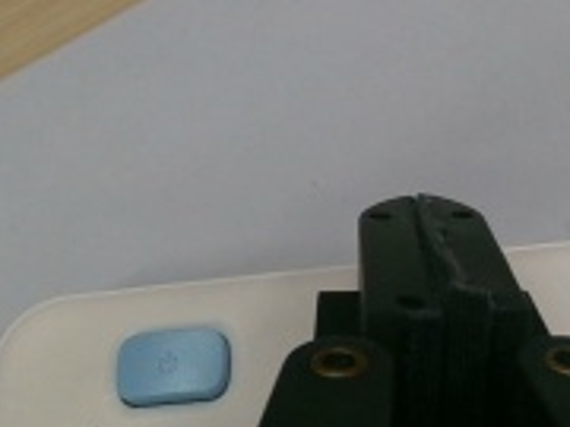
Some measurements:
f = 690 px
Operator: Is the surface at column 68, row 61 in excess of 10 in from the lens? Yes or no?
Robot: no
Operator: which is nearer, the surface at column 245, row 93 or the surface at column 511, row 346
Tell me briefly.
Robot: I'd say the surface at column 511, row 346.
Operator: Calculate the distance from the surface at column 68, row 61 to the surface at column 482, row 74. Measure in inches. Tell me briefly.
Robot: ~4.4 in
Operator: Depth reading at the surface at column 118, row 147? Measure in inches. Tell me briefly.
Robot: Approximately 7.0 in.
